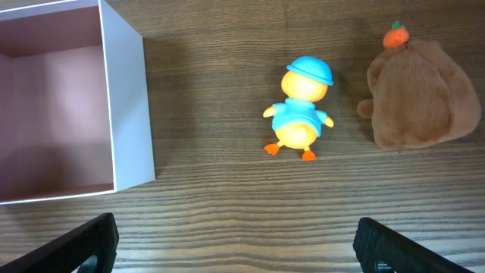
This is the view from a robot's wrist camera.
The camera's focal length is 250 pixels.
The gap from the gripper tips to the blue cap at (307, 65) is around 21.2 cm.
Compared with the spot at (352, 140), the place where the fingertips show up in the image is lower.
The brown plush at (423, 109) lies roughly 22.0 cm from the fingertips.
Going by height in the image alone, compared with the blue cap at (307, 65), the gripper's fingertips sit lower.
